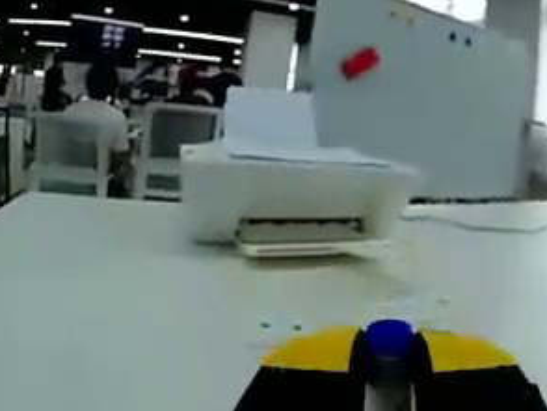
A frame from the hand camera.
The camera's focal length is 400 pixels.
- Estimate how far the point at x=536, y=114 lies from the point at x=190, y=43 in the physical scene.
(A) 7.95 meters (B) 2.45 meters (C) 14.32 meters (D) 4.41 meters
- (D)
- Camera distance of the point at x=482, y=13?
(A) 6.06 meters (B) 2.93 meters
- (B)
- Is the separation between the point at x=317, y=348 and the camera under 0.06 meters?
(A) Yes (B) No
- (B)
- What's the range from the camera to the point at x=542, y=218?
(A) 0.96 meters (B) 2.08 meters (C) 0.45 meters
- (A)
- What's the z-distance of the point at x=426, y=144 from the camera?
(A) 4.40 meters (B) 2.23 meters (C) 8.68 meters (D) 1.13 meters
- (D)
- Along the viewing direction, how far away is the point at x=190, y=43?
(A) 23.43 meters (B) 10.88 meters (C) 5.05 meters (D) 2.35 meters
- (C)
